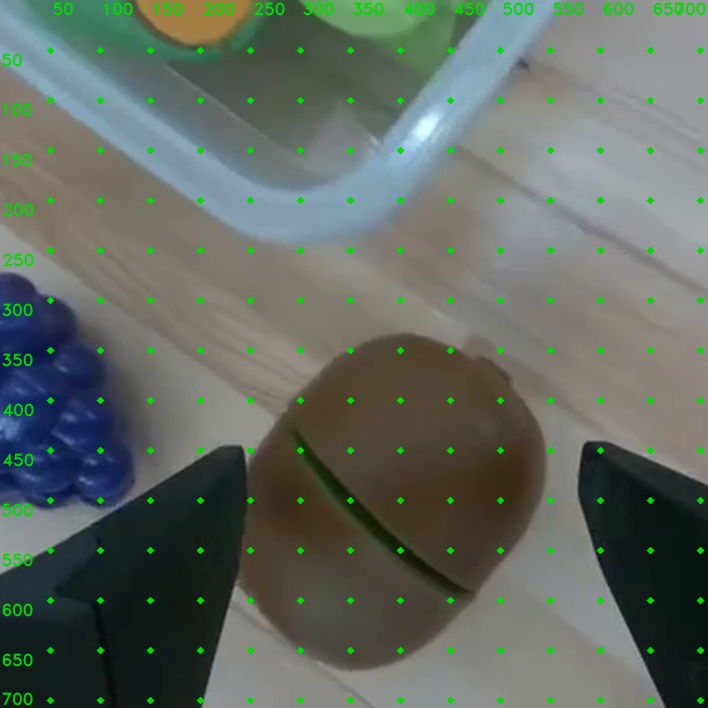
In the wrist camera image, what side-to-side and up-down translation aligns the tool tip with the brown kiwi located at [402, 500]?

Left 0.2 centimetres; down 0.5 centimetres.

